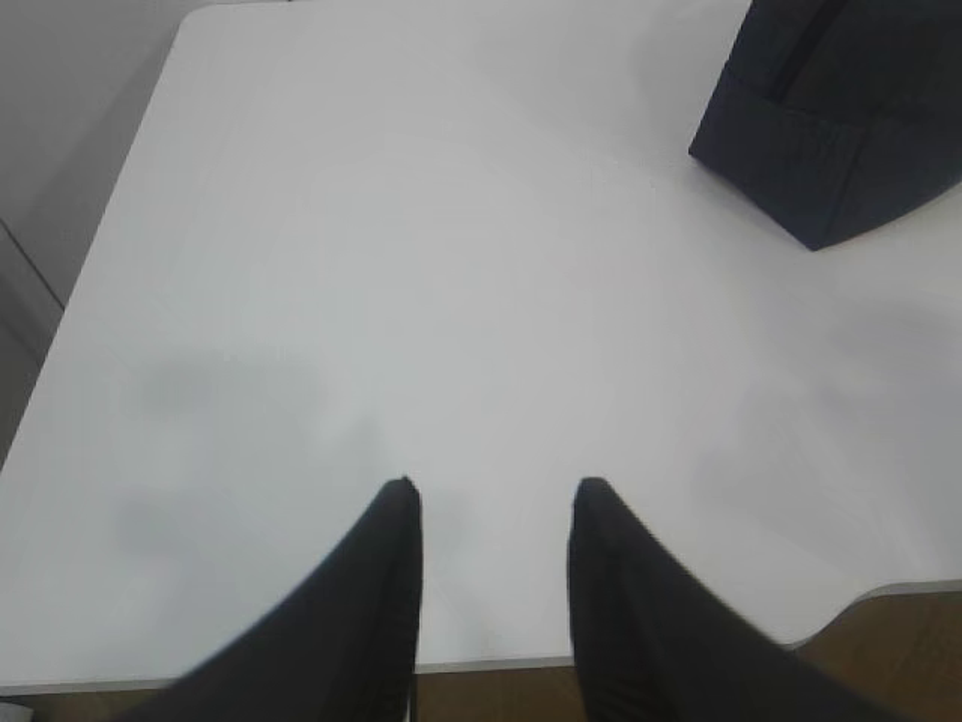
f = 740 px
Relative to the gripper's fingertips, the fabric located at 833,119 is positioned 19.8 centimetres to the right, 3.8 centimetres up and 34.8 centimetres forward.
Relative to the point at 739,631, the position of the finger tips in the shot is higher.
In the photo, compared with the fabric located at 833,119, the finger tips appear lower.
